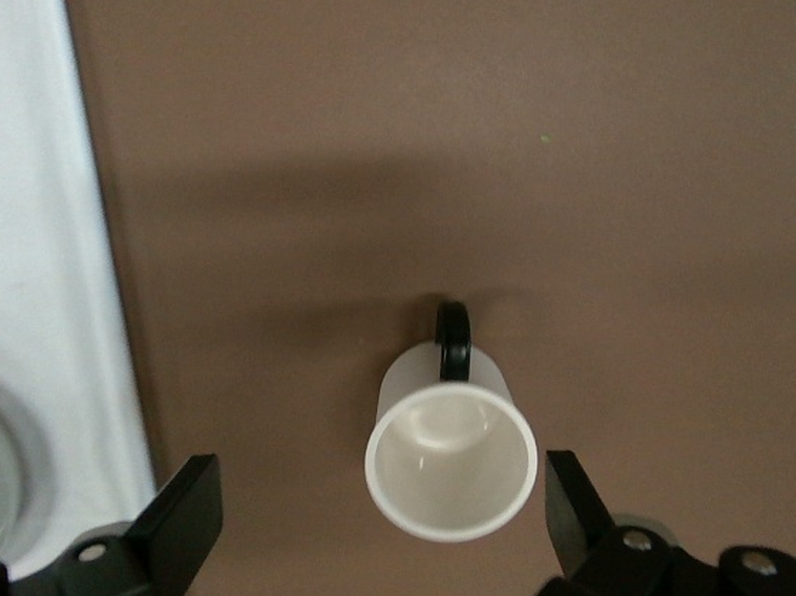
How wide is the cup seen at (452, 461), so I know how far to open the claw? No need to be exact.
=> ~92 mm
